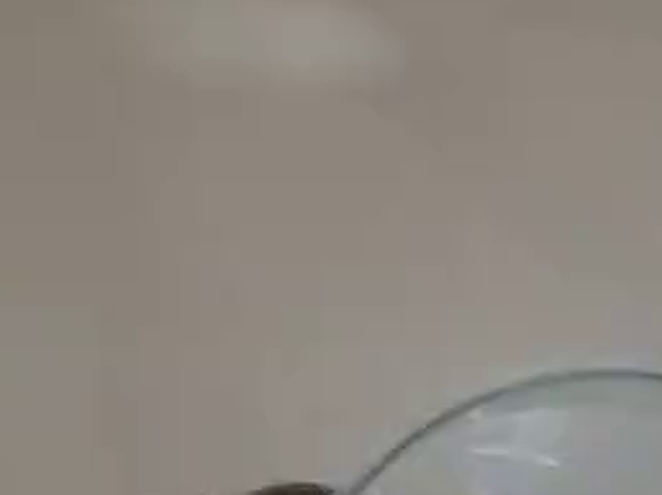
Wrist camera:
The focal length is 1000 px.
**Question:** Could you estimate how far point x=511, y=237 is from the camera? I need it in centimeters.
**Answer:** approx. 61.7 centimeters

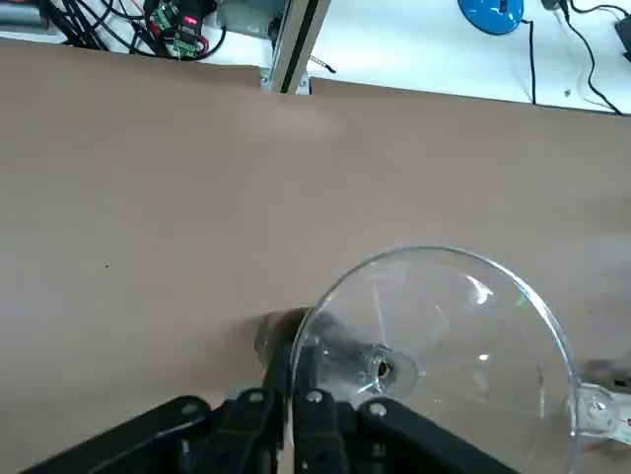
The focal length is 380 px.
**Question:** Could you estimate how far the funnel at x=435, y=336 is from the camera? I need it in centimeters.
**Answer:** approx. 17.9 centimeters

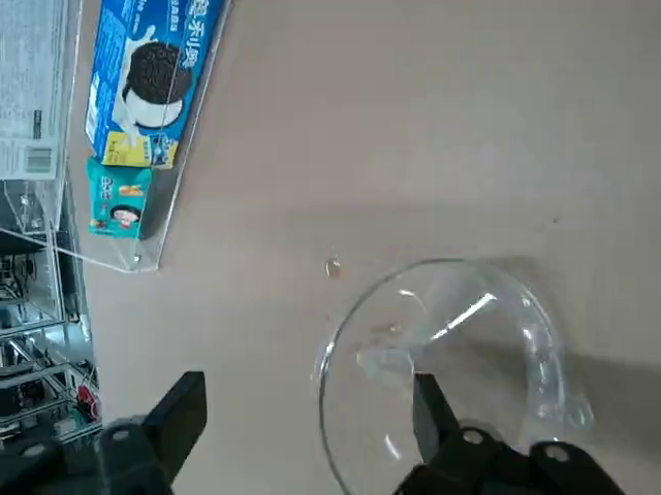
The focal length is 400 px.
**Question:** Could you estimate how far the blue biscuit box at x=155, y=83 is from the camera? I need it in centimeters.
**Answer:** approx. 31.9 centimeters

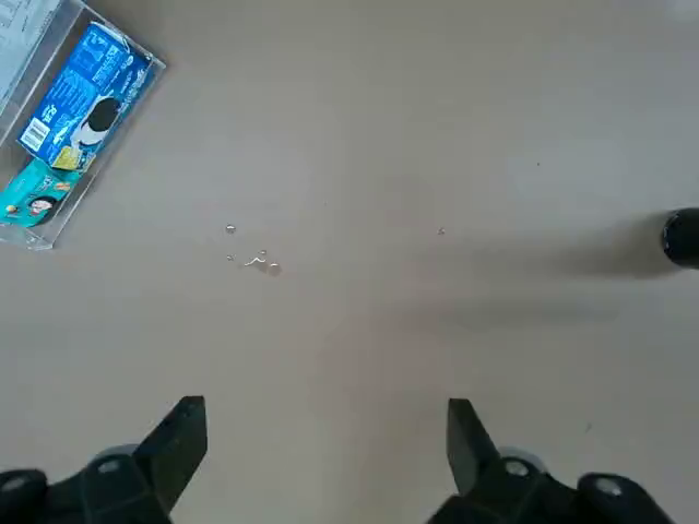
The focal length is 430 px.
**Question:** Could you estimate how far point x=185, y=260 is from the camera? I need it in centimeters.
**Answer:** approx. 60.6 centimeters

